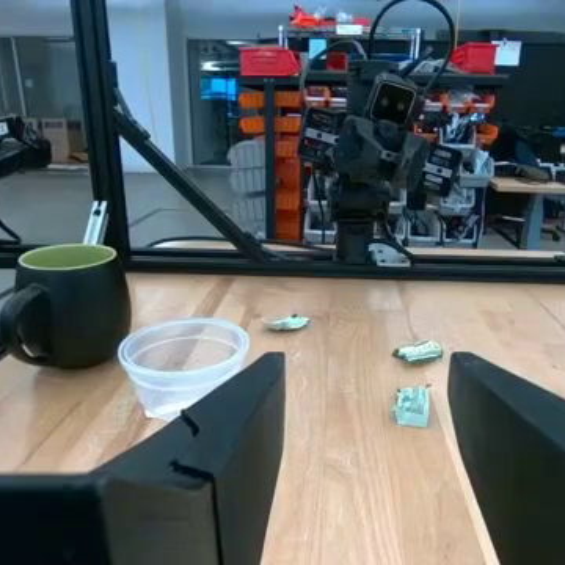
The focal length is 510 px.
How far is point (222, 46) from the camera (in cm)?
490.9
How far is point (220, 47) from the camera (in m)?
4.91
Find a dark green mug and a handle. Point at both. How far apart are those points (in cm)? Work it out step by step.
Dark green mug: at (68, 308), depth ≈ 44.0 cm
Handle: at (25, 320), depth ≈ 42.0 cm
Difference across the image ≈ 2.8 cm
Depth difference = 44.0 - 42.0 = 2.0 cm
Total distance = √(difference across the image² + depth difference²) = √(2.8² + 2.0²) = 3.4 cm
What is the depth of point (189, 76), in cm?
499.0
